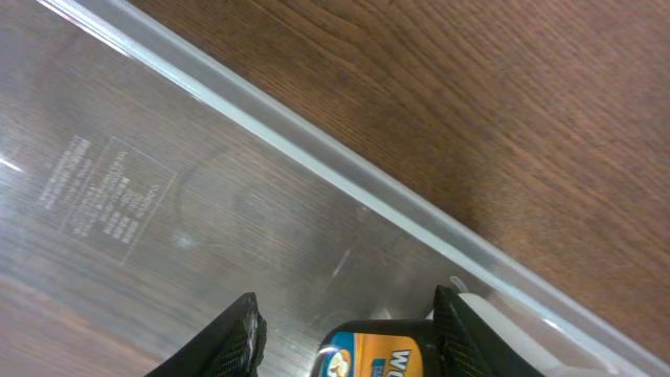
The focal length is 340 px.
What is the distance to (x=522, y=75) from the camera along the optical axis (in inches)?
6.45

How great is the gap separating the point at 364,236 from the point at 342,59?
0.271ft

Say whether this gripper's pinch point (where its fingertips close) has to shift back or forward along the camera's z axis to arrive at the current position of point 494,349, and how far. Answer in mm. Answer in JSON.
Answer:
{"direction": "back", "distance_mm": 31}

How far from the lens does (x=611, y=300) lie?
0.611 ft

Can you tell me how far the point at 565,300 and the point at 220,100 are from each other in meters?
0.205

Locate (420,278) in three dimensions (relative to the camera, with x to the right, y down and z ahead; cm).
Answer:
(4.4, 4.6, 17.0)

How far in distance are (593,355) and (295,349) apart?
16.7 centimetres

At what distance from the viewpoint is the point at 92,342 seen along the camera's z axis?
15.6cm

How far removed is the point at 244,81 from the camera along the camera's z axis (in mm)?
149

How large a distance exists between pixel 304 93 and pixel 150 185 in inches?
3.14

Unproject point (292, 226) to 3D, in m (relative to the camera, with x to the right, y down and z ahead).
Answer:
(-0.018, 0.018, 0.159)

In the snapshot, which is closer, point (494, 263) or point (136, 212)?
point (136, 212)

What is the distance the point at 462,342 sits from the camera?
0.244ft

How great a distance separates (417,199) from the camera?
0.542 ft

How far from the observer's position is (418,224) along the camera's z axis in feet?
0.546

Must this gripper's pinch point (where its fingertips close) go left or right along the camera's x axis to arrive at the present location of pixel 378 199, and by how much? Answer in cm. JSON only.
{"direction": "right", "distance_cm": 2.2}

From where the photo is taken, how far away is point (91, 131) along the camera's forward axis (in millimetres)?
144

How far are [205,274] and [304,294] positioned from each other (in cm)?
4.7

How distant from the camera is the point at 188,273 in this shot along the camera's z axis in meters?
0.157

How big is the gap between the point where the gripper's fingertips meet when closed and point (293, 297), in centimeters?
7.4

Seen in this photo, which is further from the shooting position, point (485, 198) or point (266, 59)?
point (485, 198)

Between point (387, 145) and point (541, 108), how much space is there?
80 mm

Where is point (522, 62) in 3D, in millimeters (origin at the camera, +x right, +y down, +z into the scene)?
(92, -60, 163)

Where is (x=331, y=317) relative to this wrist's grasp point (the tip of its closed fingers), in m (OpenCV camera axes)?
(0.000, 0.030, 0.073)
